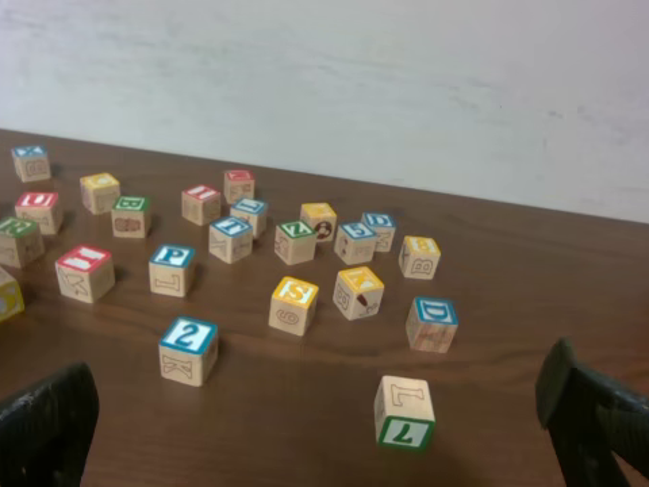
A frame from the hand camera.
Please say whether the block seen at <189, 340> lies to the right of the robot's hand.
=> No
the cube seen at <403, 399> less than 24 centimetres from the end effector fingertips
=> Yes
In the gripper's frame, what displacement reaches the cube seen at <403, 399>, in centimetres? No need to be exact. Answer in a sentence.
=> Move 5 centimetres right, 13 centimetres down and 13 centimetres forward.
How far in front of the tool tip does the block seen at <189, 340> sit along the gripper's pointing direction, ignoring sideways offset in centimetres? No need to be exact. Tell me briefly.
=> 16 centimetres.
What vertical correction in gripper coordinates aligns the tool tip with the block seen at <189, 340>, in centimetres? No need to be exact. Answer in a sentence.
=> Go 10 centimetres down.
